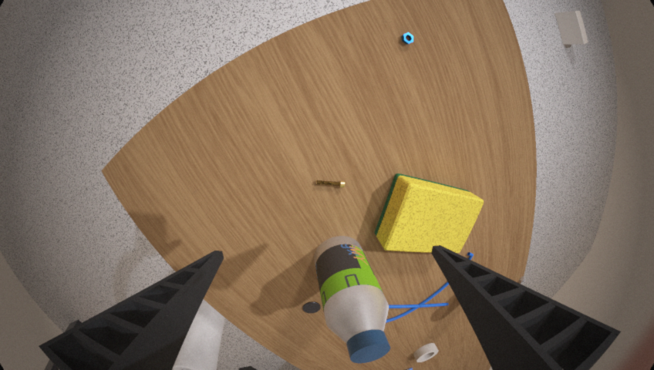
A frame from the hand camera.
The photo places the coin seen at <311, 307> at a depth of 26.7 cm.
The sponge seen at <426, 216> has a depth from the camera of 20.5 cm.
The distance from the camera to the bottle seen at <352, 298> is 15.6 cm.
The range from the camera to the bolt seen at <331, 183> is 20.7 cm.
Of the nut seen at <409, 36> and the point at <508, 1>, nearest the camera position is the nut seen at <409, 36>.
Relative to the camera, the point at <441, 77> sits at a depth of 19.1 cm.
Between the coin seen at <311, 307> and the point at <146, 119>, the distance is 103.2 cm.
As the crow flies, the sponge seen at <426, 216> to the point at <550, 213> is 244.7 cm.
